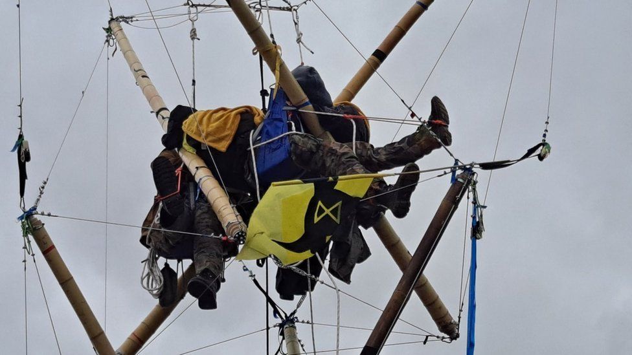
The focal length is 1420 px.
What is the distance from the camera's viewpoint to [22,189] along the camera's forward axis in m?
15.5

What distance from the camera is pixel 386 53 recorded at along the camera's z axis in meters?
17.8

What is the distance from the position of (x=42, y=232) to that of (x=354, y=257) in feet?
11.2

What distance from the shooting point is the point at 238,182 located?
15852mm

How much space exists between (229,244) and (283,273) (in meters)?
0.87

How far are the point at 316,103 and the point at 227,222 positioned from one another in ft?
6.11

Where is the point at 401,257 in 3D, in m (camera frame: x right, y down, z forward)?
(0.99, 0.93, 16.41)

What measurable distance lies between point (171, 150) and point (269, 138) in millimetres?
1300

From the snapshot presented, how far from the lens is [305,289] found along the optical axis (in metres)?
16.4

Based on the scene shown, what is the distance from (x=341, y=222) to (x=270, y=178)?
3.44ft

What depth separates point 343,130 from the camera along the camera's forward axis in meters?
15.6

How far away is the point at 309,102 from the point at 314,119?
215 mm

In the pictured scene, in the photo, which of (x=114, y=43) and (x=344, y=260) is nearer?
(x=344, y=260)

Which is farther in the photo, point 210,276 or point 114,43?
point 114,43

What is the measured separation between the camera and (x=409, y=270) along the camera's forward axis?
13.8 m

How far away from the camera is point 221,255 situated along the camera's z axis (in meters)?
15.2

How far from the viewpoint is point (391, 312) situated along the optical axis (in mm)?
13625

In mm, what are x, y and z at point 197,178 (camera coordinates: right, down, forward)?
(-1280, 14, 15344)

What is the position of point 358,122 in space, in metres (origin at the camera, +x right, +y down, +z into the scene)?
(0.47, -0.61, 15.77)

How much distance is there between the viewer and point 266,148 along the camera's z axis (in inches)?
606

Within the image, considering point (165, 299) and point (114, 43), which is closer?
point (165, 299)
